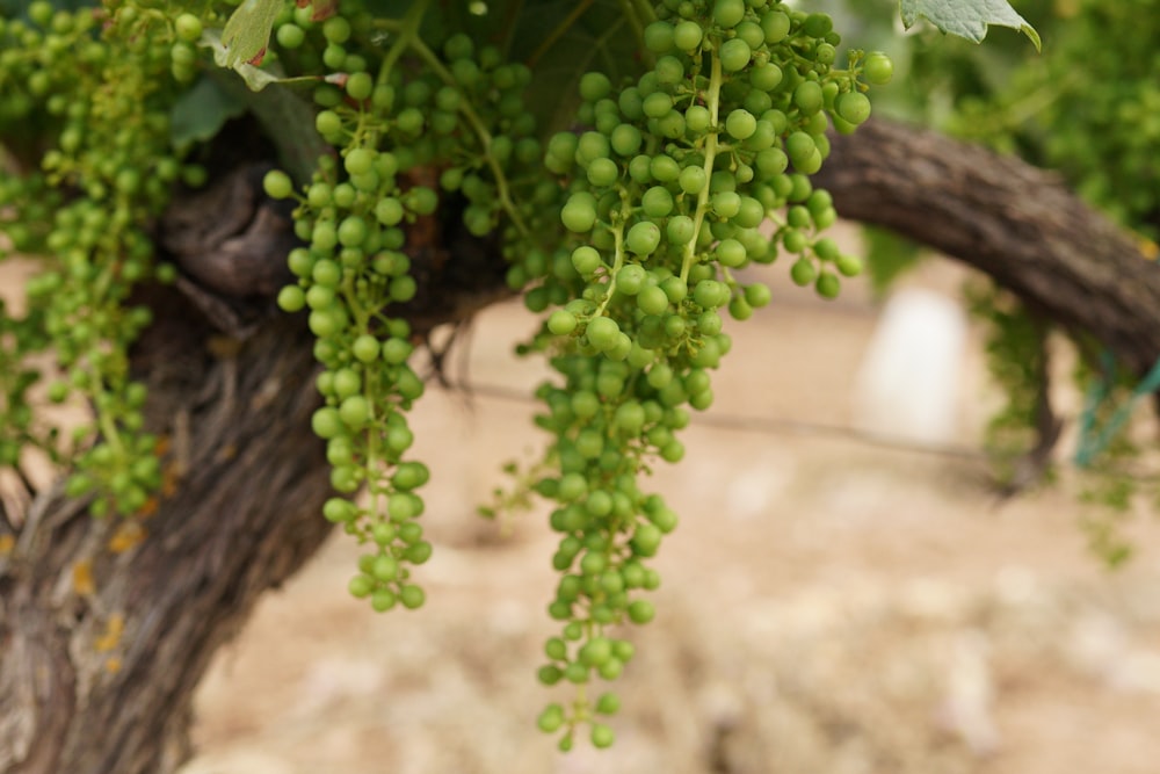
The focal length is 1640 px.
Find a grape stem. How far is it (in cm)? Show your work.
Position in the image: (709, 161)
Edges: (688, 280), (716, 52)
Apparent size = sqrt((716 - 688)**2 + (280 - 52)**2) = 230 px
True size ~ 6.1 cm
Distance = focal length * true size / apparent size = 1640 * 6.1 / 230 = 43.5 cm
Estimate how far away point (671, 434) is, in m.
0.490
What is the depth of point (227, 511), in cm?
62.8
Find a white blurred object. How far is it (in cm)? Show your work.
Position in the image: (913, 369)
Edges: (898, 436), (929, 291)
Apparent size = sqrt((929 - 898)**2 + (436 - 291)**2) = 148 px
True size ~ 22.2 cm
Distance = focal length * true size / apparent size = 1640 * 22.2 / 148 = 246.0 cm
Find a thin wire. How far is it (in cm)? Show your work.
Position in the image: (763, 427)
Edges: (452, 385), (986, 455)
Apparent size = sqrt((986 - 452)**2 + (455 - 385)**2) = 539 px
True size ~ 30.0 cm
Distance = focal length * true size / apparent size = 1640 * 30.0 / 539 = 91.3 cm
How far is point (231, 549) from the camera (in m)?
0.633
